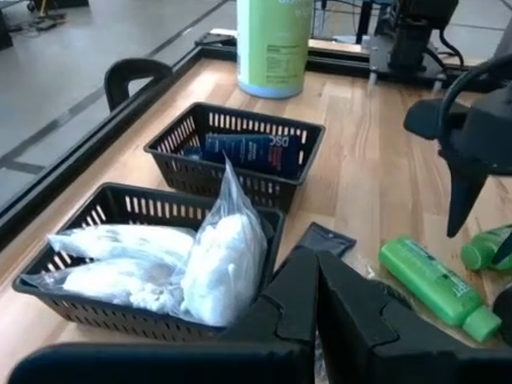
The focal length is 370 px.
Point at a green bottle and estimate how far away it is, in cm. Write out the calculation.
Location: (444, 292)
Endpoints: (425, 304), (454, 272)
Size in the image = √((454 − 425)² + (304 − 272)²) = 43 px
True size ≈ 3.4 cm
Depth = focal length × true size / size in the image = 370 × 3.4 / 43 = 29.3 cm
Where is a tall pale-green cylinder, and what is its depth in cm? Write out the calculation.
Location: (275, 19)
Endpoints: (238, 47), (307, 47)
Size in the image = 307 − 238 = 69 px
True size ≈ 10.1 cm
Depth = focal length × true size / size in the image = 370 × 10.1 / 69 = 54.2 cm
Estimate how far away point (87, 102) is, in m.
2.437
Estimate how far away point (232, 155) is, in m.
0.374
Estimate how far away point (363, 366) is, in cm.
6.2
